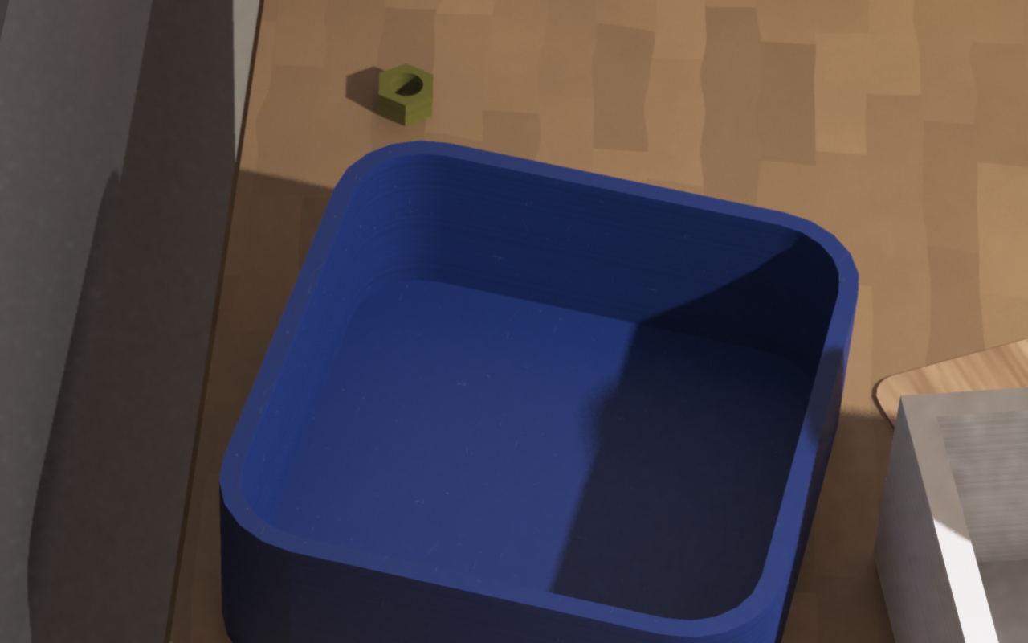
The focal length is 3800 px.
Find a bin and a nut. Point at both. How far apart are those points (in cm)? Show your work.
Bin: at (536, 412), depth: about 125.6 cm
Nut: at (406, 84), depth: about 136.1 cm
Difference across the image: about 12.4 cm
Depth difference = 136.1 - 125.6 = 10.5 cm
Distance = sqrt(difference across the image^2 + depth difference^2) = sqrt(12.4^2 + 10.5^2) = 16.2 cm
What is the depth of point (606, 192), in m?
1.246
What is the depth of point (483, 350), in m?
1.275
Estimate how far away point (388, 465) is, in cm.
123.7
